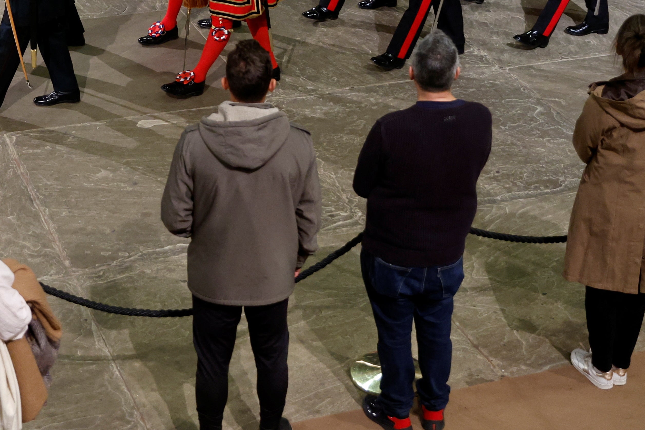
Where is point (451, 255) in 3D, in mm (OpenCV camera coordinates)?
(413, 129, 4063)

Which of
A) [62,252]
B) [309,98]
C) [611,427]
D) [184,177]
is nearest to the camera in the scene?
[184,177]

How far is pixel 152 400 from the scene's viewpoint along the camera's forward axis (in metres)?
4.64

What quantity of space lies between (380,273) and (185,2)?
2.99m

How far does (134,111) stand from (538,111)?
2.17 meters

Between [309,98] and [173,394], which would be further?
[309,98]

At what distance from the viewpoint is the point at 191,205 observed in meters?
3.77

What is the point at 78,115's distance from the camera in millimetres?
6582

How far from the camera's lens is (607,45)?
300 inches

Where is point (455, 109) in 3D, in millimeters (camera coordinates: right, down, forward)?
(407, -324, 3850)

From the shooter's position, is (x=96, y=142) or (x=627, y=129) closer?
(x=627, y=129)

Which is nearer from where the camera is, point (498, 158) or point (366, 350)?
point (366, 350)

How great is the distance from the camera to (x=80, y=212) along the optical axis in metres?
5.74

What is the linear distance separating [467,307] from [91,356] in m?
1.55

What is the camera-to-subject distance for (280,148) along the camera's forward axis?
12.1 feet

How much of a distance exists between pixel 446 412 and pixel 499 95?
9.01ft

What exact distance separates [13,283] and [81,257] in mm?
1934

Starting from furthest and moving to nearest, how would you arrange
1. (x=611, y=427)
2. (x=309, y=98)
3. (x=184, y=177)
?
(x=309, y=98) → (x=611, y=427) → (x=184, y=177)

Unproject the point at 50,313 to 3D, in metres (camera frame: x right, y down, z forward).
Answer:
(-0.79, 0.29, 3.67)

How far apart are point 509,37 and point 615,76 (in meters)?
2.18

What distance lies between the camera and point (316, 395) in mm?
4705

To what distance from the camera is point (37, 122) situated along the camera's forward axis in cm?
648

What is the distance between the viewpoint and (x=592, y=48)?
24.8 ft
